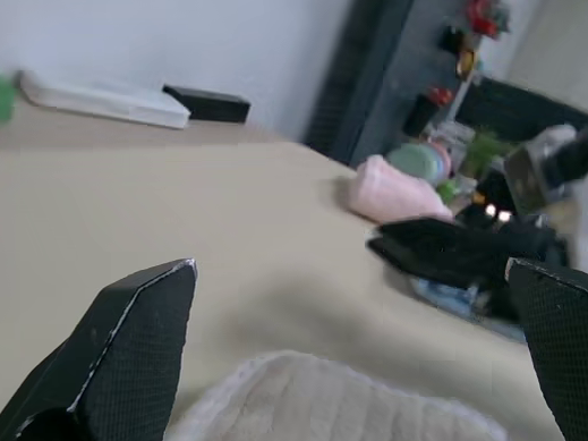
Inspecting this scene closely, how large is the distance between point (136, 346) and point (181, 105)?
643 millimetres

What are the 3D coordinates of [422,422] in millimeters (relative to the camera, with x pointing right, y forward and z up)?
(54, 182, -85)

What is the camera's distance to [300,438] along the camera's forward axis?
169 millimetres

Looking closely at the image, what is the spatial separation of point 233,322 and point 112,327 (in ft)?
0.700

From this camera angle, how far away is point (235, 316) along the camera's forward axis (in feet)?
0.919

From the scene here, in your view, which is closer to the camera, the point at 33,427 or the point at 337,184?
the point at 33,427

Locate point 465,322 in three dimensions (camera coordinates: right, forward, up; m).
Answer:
(0.153, 0.389, -0.091)

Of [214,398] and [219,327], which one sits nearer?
[214,398]

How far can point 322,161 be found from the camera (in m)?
0.772

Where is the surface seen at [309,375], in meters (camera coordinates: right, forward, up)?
(0.007, 0.198, -0.070)

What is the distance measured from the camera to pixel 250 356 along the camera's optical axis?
250mm

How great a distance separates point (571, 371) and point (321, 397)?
13.0 centimetres

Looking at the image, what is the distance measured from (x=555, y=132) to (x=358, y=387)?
194 mm

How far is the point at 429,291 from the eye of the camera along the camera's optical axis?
0.401 meters

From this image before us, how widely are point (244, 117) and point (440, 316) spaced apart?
1.813ft

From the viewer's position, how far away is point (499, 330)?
1.294 ft

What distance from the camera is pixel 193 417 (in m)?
0.172

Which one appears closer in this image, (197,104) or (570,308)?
(570,308)

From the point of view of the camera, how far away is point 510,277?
9.8 centimetres

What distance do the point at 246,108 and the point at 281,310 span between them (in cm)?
57.2

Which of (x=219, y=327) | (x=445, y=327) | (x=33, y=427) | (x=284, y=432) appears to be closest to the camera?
(x=33, y=427)

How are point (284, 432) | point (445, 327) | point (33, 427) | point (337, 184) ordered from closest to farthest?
point (33, 427) → point (284, 432) → point (445, 327) → point (337, 184)

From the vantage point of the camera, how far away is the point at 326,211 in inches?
21.36
